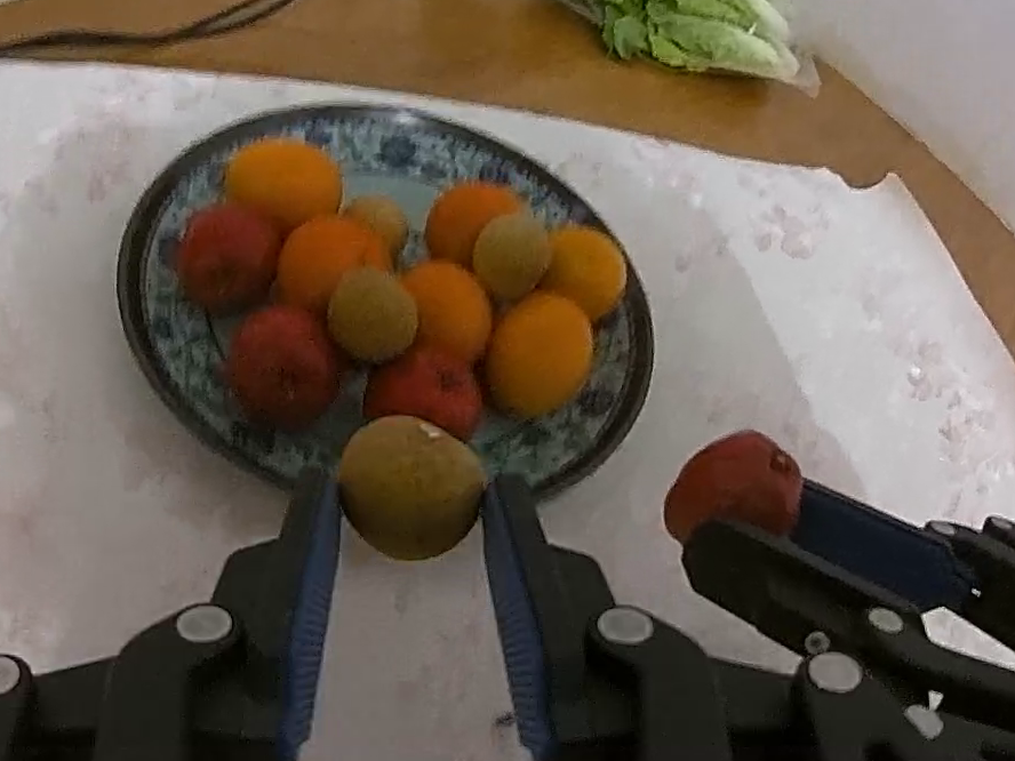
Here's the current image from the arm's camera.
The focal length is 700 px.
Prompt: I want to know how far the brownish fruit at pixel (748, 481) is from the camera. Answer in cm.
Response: 13.4cm

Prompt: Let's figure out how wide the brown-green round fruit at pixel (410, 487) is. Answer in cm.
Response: 2.6cm

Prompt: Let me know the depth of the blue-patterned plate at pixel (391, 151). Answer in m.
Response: 0.277m

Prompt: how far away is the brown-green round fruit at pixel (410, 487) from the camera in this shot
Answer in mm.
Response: 117mm

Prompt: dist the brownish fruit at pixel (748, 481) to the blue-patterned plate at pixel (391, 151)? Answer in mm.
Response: 192mm

